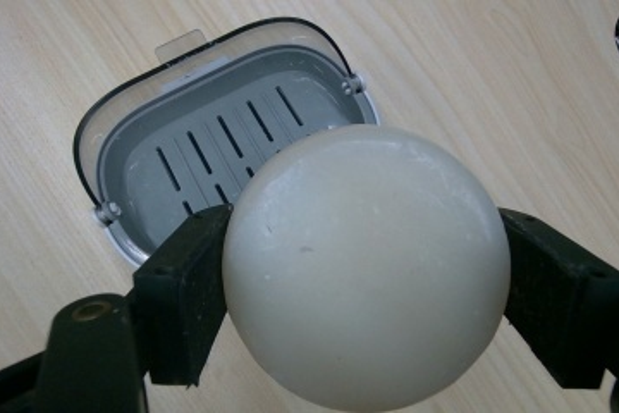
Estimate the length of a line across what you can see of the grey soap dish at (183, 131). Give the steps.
Actual span ≈ 12.6 cm
Opposite edges: (89, 192), (335, 45)
Apparent span = √((335 − 89)² + (192 − 45)²) = 287 px
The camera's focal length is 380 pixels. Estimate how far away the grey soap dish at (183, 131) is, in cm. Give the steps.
Depth = focal length × actual span ÷ apparent span = 380 × 12.6 ÷ 287 = 16.7 cm
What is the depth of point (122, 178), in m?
0.171
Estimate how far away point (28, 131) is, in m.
0.198
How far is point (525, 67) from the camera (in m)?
0.236
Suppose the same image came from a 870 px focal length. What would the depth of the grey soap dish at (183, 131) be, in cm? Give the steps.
Depth = focal length × actual span ÷ apparent span = 870 × 12.6 ÷ 287 = 38.2 cm
